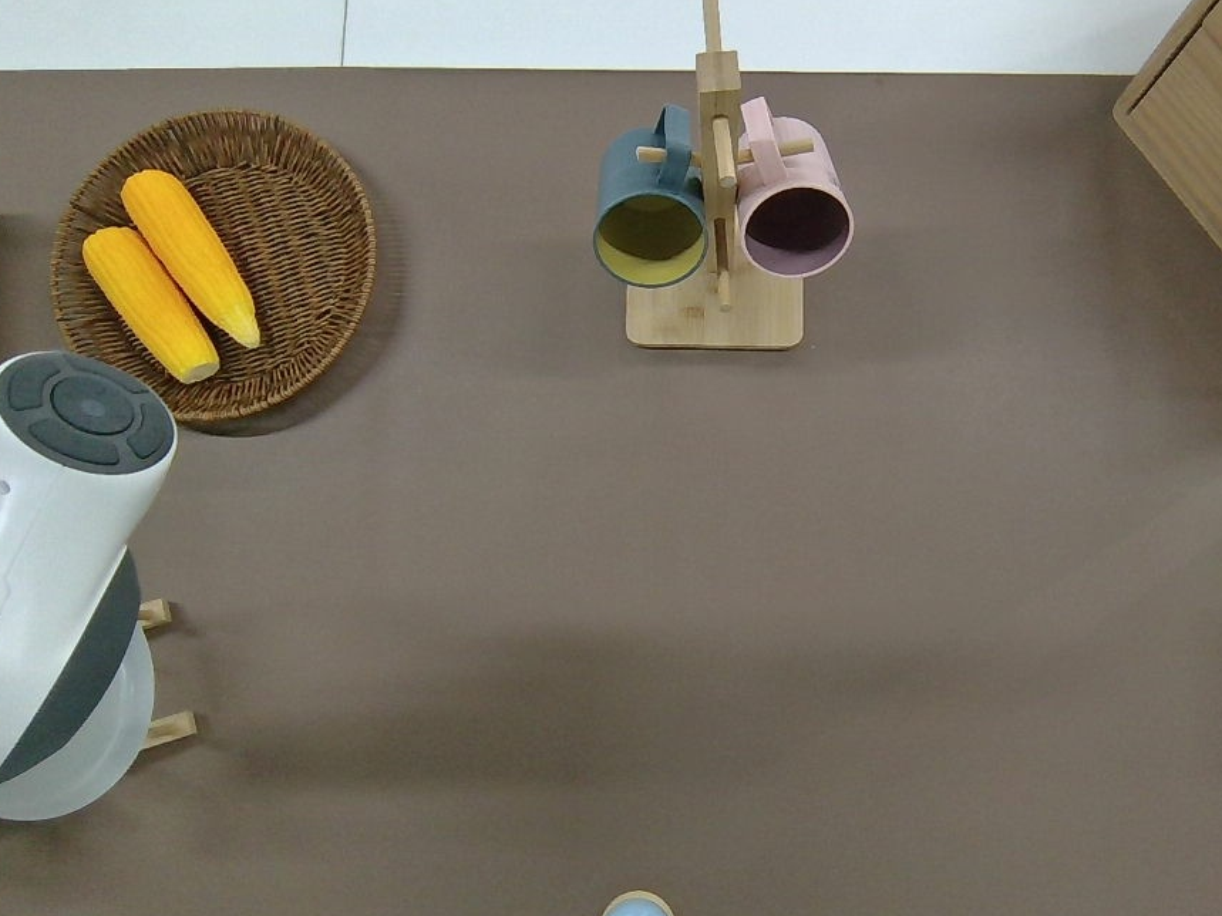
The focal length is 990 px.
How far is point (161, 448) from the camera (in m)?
0.43
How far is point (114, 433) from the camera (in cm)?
41.8
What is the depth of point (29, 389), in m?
0.40
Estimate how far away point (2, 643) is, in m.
0.38
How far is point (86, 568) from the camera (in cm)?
40.8
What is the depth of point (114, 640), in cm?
42.1
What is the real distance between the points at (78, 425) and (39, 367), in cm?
3.2
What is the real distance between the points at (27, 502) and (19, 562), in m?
0.02
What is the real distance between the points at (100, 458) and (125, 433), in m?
0.02
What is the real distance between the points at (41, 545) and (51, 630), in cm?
3.4
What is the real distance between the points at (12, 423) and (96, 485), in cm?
3.8
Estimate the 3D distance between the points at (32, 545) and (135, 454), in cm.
5.2
